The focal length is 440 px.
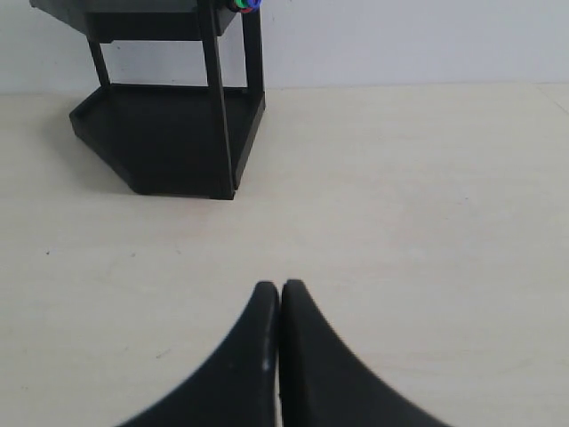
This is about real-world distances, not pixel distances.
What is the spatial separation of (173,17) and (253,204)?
18.4 cm

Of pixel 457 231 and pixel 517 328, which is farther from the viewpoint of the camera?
pixel 457 231

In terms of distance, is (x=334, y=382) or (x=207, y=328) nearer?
(x=334, y=382)

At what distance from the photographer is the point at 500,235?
1.279 feet

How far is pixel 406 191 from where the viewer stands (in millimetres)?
448

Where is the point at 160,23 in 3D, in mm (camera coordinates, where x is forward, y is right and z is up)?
(349, -97, 135)

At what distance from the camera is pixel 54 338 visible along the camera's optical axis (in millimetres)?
318

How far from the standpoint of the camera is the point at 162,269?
37.0 cm

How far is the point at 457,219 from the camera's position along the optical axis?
0.410m

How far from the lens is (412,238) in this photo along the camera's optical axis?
39.0 centimetres

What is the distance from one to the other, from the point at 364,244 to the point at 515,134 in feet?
0.915

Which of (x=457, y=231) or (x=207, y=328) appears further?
(x=457, y=231)

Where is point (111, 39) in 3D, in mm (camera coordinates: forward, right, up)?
(363, -141, 128)

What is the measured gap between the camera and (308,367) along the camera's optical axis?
0.076m

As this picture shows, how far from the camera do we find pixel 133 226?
1.371ft

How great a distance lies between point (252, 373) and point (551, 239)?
39.0 centimetres

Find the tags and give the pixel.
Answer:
(244, 4)

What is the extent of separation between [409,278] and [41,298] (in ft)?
0.959
